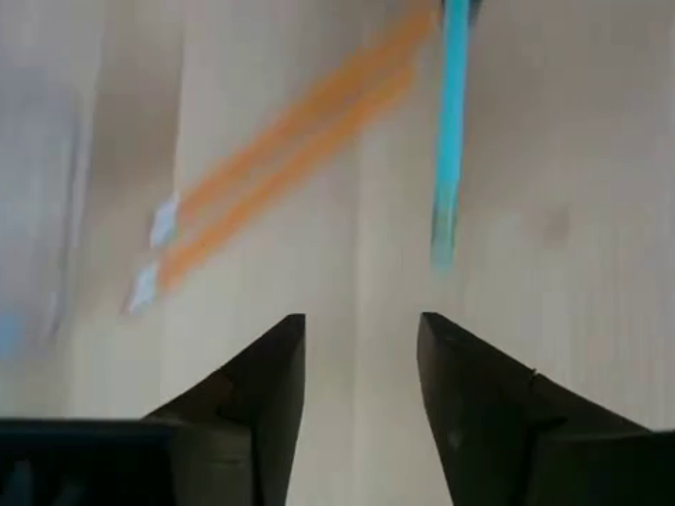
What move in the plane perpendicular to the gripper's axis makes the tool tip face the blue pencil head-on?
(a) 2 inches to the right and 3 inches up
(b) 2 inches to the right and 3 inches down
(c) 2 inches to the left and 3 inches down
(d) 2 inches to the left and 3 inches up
(a)
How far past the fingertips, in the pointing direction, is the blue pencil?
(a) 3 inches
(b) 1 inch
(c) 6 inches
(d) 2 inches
(c)
